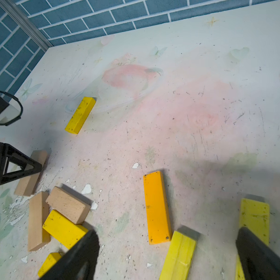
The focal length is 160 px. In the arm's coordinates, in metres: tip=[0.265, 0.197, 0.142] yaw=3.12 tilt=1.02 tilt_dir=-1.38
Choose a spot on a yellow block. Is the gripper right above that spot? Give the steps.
Yellow block: at (180, 254)
Going straight down, the gripper lands at: (196, 238)
Error right in the picture ≈ -0.019 m
Error up in the picture ≈ -0.016 m
Picture right, in the arm's axes = (cos(yaw), sin(yaw)) = (cos(3.12), sin(3.12)) = (-1.000, 0.022)
Picture up, in the arm's axes = (-sin(yaw), cos(yaw)) = (-0.022, -1.000)
Move = error right · picture right + error up · picture up = -0.019 · (-1.000, 0.022) + (-0.016) · (-0.022, -1.000) = (0.019, 0.016) m
New position = tip + move = (0.265, 0.197) + (0.019, 0.016) = (0.284, 0.213) m
Length of the move = √(0.019² + 0.016²) = 0.025 m
Lined up (within 0.02 m)? 0.025 ≥ 0.02, so no
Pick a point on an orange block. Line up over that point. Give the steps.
Orange block: at (156, 208)
Going straight down, the gripper lands at: (196, 238)
Error right in the picture ≈ -0.050 m
Error up in the picture ≈ 0.034 m
Picture right, in the arm's axes = (cos(yaw), sin(yaw)) = (cos(3.12), sin(3.12)) = (-1.000, 0.022)
Picture up, in the arm's axes = (-sin(yaw), cos(yaw)) = (-0.022, -1.000)
Move = error right · picture right + error up · picture up = -0.050 · (-1.000, 0.022) + 0.034 · (-0.022, -1.000) = (0.049, -0.035) m
New position = tip + move = (0.265, 0.197) + (0.049, -0.035) = (0.314, 0.162) m
Length of the move = √(0.049² + (-0.035)²) = 0.060 m
Lined up to begin with (within 0.02 m)? 0.060 ≥ 0.02, so no
